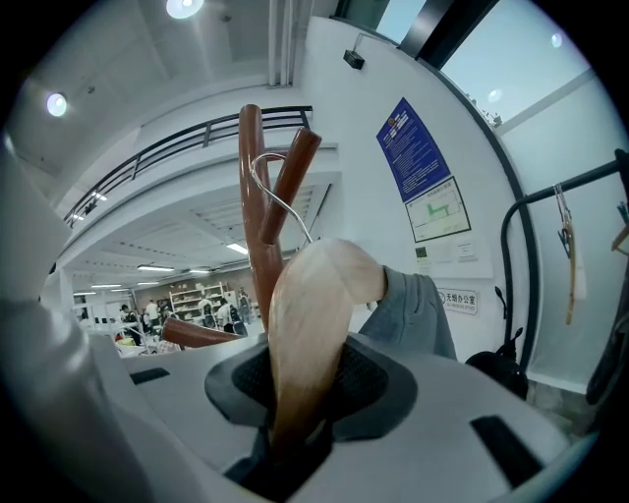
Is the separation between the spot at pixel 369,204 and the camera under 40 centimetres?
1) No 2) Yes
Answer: 1) No
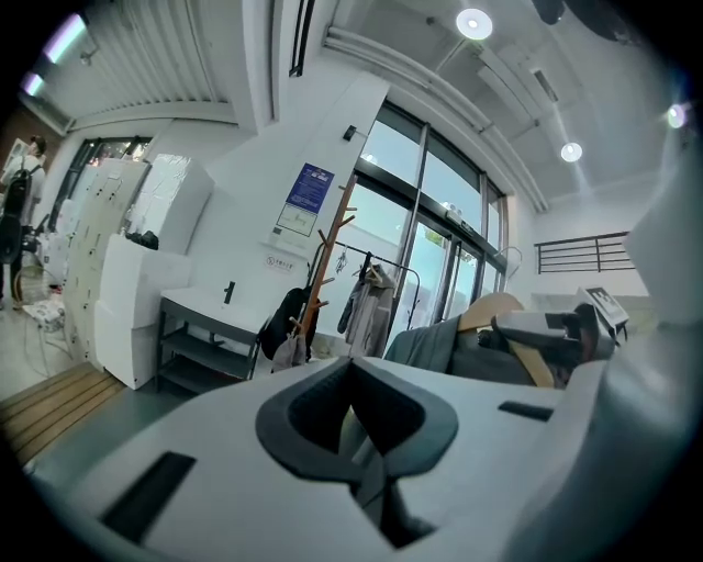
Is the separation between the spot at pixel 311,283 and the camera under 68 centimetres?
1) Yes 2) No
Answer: 2) No
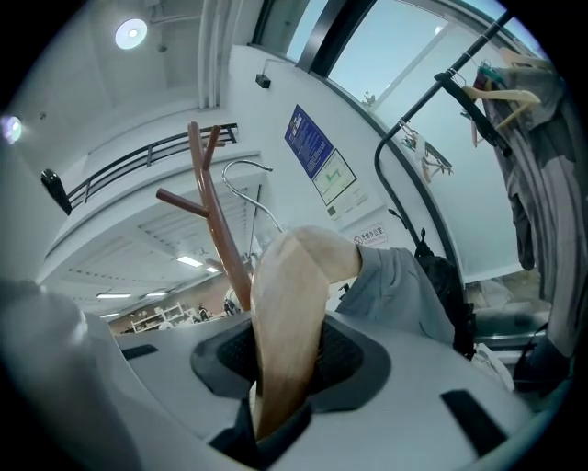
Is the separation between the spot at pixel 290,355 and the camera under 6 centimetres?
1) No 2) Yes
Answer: 1) No
